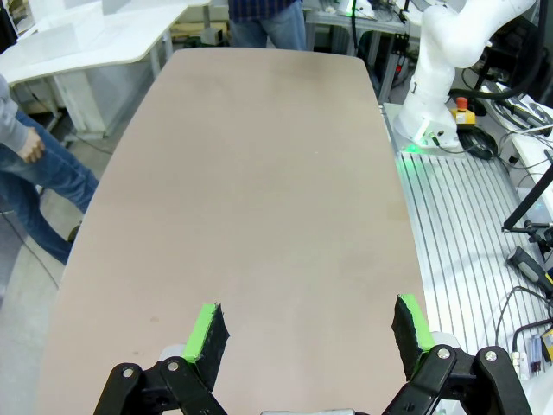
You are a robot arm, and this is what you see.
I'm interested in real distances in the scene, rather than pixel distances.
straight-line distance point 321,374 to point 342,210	27.9 centimeters.
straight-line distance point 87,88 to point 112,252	178.6 centimeters.
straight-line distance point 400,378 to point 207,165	49.7 centimeters.
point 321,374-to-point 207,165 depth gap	21.2 centimeters.
